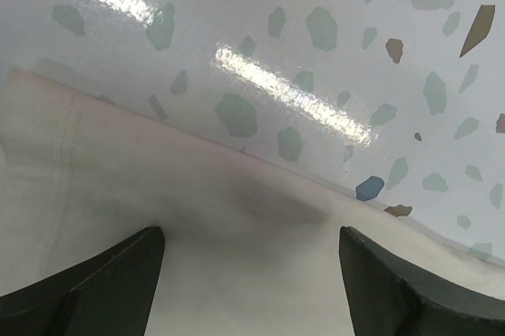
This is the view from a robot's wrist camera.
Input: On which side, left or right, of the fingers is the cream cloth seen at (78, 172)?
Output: Going by the photo, left.
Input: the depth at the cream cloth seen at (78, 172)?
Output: It's roughly 0.14 metres from the lens.
